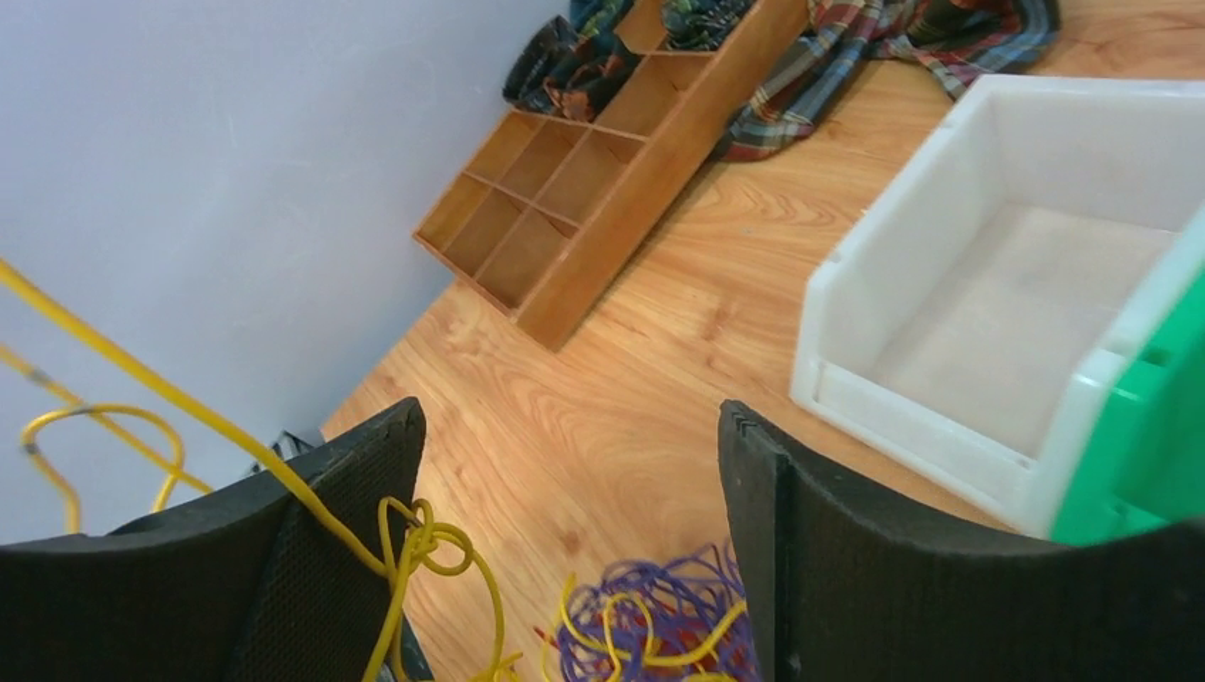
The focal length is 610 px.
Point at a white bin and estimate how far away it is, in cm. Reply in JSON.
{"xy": [998, 287], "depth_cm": 31.4}
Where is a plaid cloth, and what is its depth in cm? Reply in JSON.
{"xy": [968, 36], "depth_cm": 42.4}
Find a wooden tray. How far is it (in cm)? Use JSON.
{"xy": [542, 219], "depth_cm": 53.0}
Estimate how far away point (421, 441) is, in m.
0.15
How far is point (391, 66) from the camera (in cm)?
58.3
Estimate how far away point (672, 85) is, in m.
0.55
